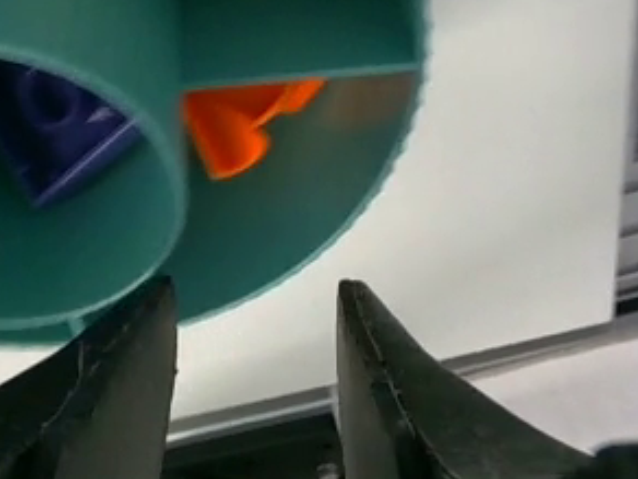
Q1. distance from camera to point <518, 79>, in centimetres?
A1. About 28 cm from the camera.

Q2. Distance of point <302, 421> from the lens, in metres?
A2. 0.44 m.

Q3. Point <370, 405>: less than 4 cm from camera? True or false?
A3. False.

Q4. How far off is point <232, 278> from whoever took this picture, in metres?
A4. 0.20 m, roughly.

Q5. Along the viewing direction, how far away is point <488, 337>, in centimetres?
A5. Depth: 40 cm.

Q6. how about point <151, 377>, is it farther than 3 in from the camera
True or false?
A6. True.

